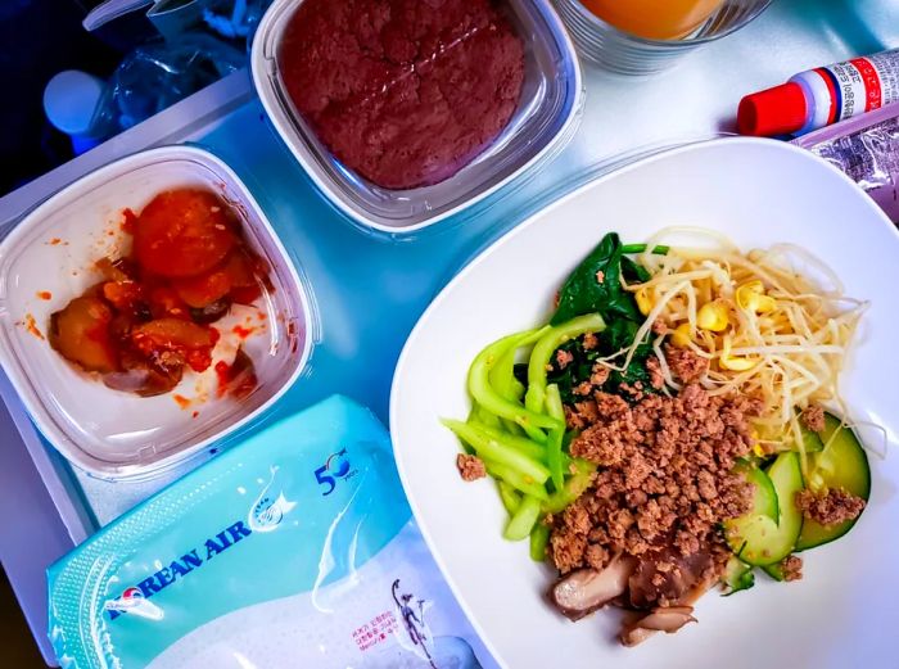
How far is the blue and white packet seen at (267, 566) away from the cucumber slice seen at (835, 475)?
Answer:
roughly 0.213 meters
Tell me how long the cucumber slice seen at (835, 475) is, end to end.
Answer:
roughly 0.045 meters
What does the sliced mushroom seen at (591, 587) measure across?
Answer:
roughly 0.015 meters
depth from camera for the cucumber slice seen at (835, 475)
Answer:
roughly 0.459 meters
